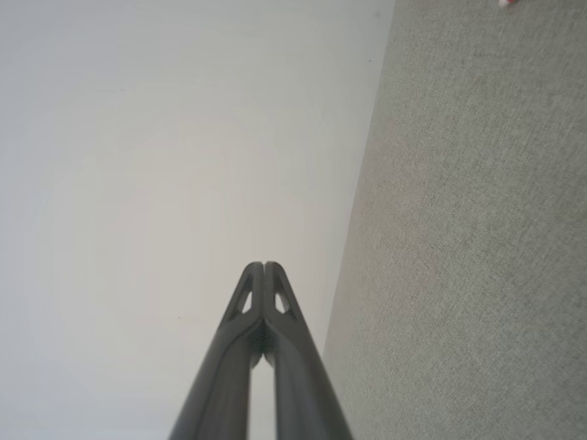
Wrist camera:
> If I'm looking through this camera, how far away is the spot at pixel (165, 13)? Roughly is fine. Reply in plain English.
The spot at pixel (165, 13) appears at a camera distance of 0.45 m.
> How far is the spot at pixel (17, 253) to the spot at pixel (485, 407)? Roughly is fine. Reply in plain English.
The straight-line distance between the spot at pixel (17, 253) and the spot at pixel (485, 407) is 0.71 m.
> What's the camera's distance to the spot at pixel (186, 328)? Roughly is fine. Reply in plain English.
Looking through the camera, the spot at pixel (186, 328) is about 0.69 m away.
